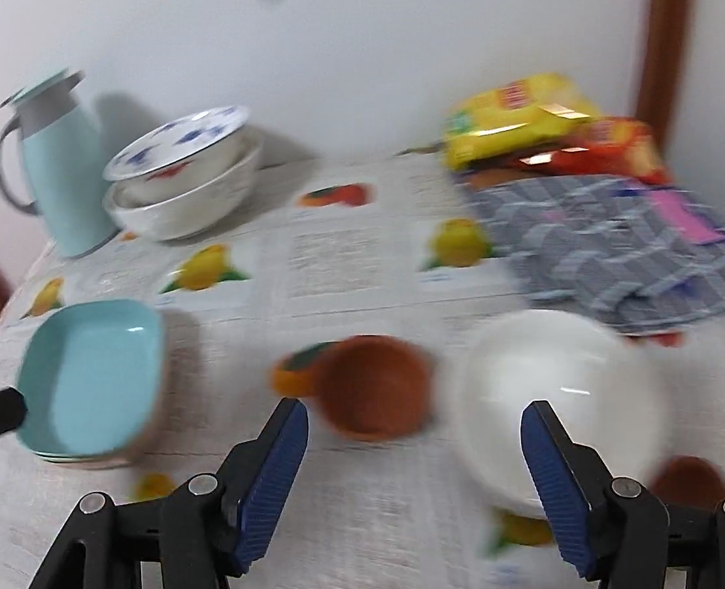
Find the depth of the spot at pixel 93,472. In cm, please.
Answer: Approximately 23.4cm.
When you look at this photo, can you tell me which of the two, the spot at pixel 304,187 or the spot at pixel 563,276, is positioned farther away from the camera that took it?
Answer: The spot at pixel 304,187.
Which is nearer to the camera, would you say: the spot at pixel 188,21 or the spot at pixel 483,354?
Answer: The spot at pixel 483,354.
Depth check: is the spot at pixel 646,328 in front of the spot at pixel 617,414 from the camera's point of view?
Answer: No.
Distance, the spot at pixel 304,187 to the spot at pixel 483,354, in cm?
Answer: Approximately 34.0cm.
